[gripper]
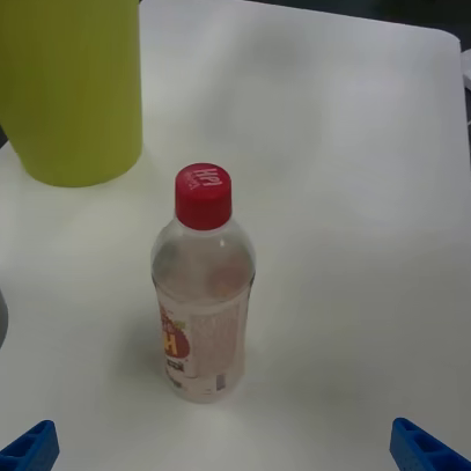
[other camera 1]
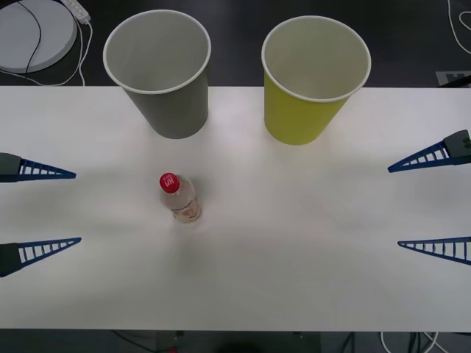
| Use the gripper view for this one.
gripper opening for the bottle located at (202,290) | 63 mm |
